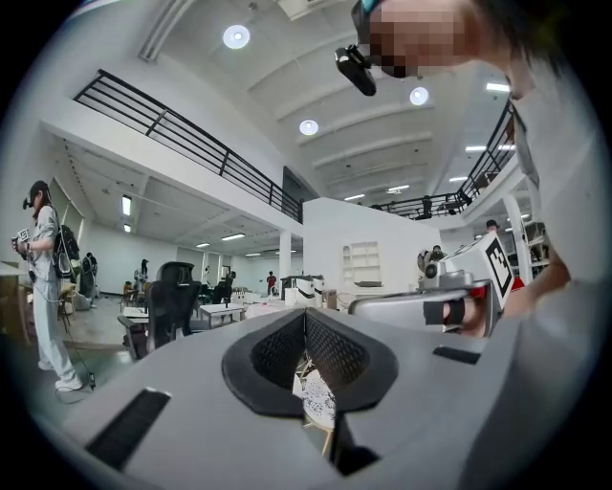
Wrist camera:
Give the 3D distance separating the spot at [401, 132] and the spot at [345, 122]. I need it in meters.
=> 1.920 m
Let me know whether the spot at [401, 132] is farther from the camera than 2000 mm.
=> Yes
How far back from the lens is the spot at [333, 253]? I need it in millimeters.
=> 3899 mm
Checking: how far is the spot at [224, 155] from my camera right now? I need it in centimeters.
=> 242.9 cm
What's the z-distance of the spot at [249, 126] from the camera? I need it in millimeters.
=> 3020 mm
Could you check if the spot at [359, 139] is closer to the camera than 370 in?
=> Yes
